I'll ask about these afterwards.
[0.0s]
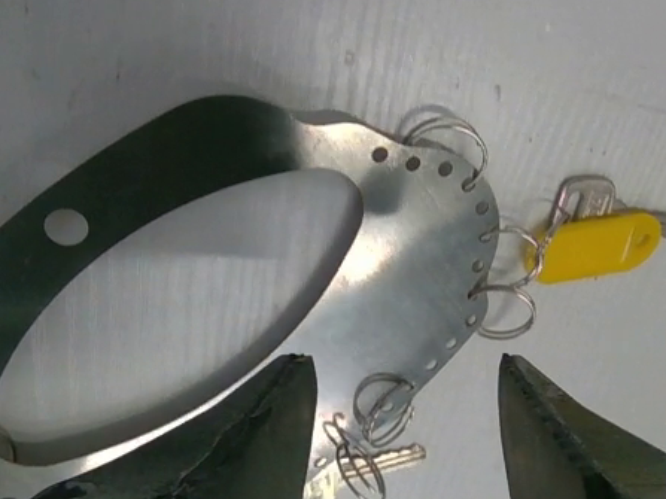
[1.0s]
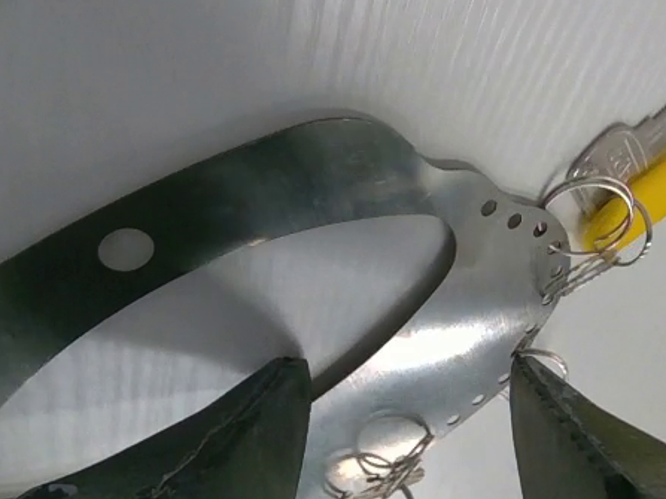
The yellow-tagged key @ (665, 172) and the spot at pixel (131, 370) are 131 millimeters apart.
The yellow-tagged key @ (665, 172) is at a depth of 154 millimeters.
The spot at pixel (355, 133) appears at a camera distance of 114 millimeters.
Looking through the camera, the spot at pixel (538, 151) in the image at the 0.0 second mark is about 182 millimeters away.
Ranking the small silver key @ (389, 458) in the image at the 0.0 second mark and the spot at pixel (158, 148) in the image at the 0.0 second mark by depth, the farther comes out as the small silver key @ (389, 458) in the image at the 0.0 second mark.
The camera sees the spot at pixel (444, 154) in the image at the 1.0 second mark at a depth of 125 millimeters.
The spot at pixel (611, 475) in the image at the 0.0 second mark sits 73 millimeters from the camera.
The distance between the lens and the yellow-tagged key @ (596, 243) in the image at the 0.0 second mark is 197 millimeters.
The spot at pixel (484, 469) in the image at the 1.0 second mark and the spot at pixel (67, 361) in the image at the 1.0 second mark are 137 millimeters apart.
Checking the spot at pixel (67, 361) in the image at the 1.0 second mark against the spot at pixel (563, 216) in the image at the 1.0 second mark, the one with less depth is the spot at pixel (67, 361) in the image at the 1.0 second mark.
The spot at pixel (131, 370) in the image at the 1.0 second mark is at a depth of 125 millimeters.
